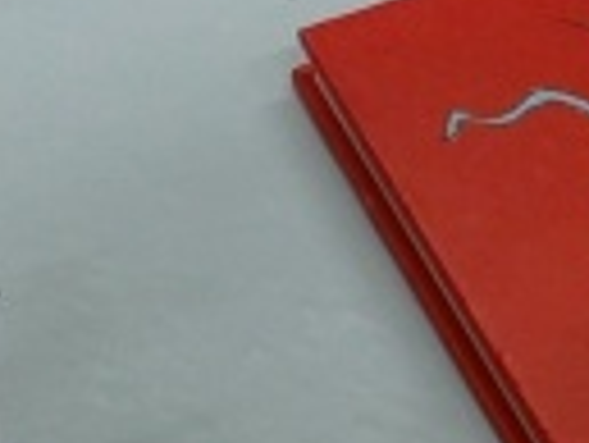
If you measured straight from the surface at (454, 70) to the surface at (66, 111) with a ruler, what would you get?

57 millimetres

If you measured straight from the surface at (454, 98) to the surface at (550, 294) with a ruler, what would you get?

31 millimetres

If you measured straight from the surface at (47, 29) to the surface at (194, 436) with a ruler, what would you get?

72 millimetres

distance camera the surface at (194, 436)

120 millimetres

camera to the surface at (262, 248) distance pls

134 millimetres

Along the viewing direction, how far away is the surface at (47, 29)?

156 millimetres

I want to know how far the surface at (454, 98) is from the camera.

133 millimetres

